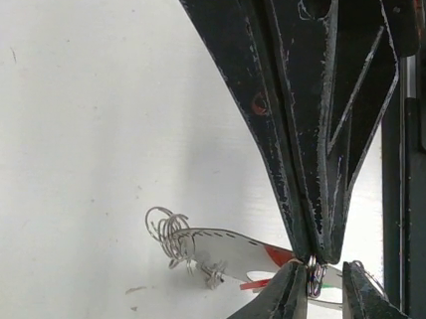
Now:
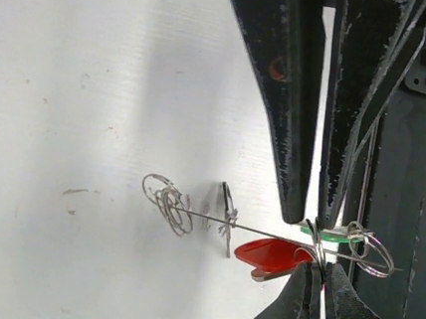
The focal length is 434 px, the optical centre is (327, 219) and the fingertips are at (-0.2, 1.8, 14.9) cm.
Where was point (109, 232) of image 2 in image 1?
out of view
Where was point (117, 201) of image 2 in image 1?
[173, 294]
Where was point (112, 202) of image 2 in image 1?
[169, 295]
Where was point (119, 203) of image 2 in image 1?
[175, 295]
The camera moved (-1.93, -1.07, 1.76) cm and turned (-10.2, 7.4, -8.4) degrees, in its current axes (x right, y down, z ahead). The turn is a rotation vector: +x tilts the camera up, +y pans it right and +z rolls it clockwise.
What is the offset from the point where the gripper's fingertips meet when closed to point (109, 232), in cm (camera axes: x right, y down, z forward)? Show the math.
Same point in image 1: out of view, so can't triangulate
Depth ≈ 34.6 cm
Right of the camera = (x - centre x) × depth / focal length = (109 - 327) × 34.6 / 434 = -17.4 cm
Down from the camera = (y - centre y) × depth / focal length = (232 - 219) × 34.6 / 434 = 1.0 cm
Offset = (right, down, depth) - fingertips = (-17.4, 1.0, 34.6) - (-0.2, 1.8, 14.9) = (-17.2, -0.8, 19.7) cm
Between the fingers? no
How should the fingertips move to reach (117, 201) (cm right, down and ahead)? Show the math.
Same point in image 1: (173, 294)
Lens distortion: small, but the point shifts too little to triangulate reliably
Depth ≈ 34.7 cm
Right of the camera = (x - centre x) × depth / focal length = (117 - 327) × 34.7 / 434 = -16.8 cm
Down from the camera = (y - centre y) × depth / focal length = (201 - 219) × 34.7 / 434 = -1.4 cm
Offset = (right, down, depth) - fingertips = (-16.8, -1.4, 34.7) - (-0.2, 1.8, 14.9) = (-16.6, -3.2, 19.8) cm
Between the fingers? no
